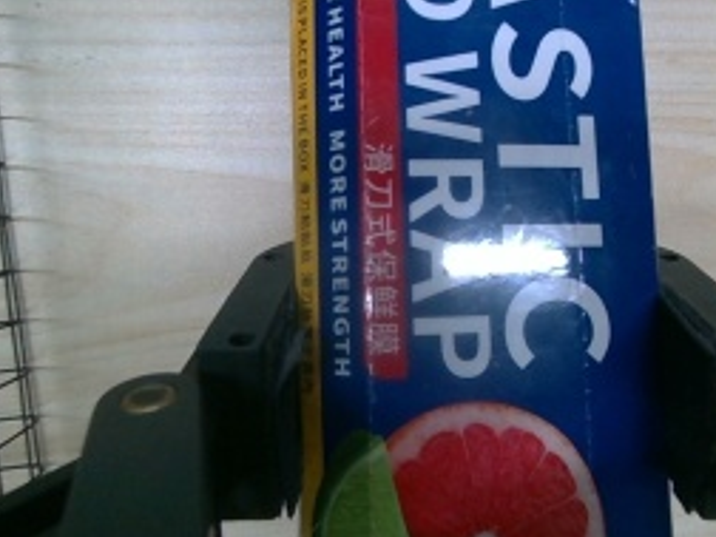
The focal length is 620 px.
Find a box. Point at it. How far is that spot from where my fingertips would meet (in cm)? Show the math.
Where the fingertips would meet: pixel (456, 288), depth ≈ 11.4 cm
Box: pixel (484, 481), depth ≈ 7.8 cm
Forward = object depth - fingertip depth = 7.8 - 11.4 = -3.6 cm
Right of the fingertips ≈ 0.1 cm
Down from the fingertips ≈ 2.2 cm
Total distance = √(forward² + right² + down²) = √((-3.6)² + 0.1² + 2.2²) = 4.2 cm
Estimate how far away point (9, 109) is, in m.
0.156
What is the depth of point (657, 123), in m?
0.171
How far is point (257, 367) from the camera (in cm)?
7.2
